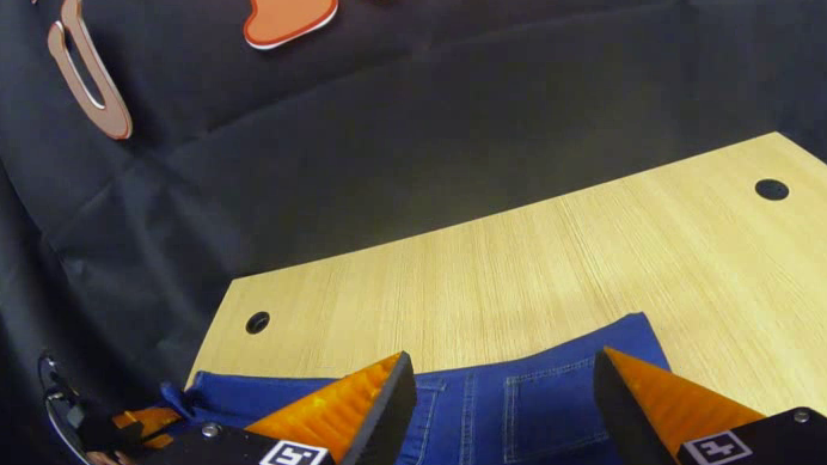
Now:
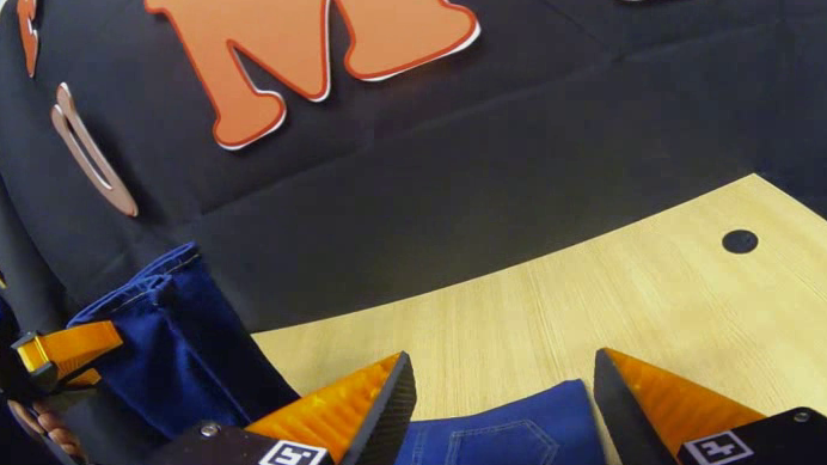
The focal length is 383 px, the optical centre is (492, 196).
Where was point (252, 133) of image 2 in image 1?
[292, 30]
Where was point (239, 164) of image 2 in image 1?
[267, 68]
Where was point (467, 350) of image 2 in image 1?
[504, 286]
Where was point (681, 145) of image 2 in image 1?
[722, 93]
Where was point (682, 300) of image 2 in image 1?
[724, 240]
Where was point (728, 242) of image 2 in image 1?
[761, 189]
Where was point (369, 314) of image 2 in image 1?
[385, 251]
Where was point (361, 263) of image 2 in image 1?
[387, 190]
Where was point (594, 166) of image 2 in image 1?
[643, 102]
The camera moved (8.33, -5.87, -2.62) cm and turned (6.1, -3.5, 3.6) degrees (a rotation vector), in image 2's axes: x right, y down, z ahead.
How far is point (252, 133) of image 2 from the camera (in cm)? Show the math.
Same point in image 1: (292, 30)
Lens distortion: too large to triangulate
Depth ≈ 37.9 cm
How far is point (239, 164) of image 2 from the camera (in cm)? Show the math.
Same point in image 1: (267, 68)
Lens distortion: too large to triangulate
Depth ≈ 40.1 cm
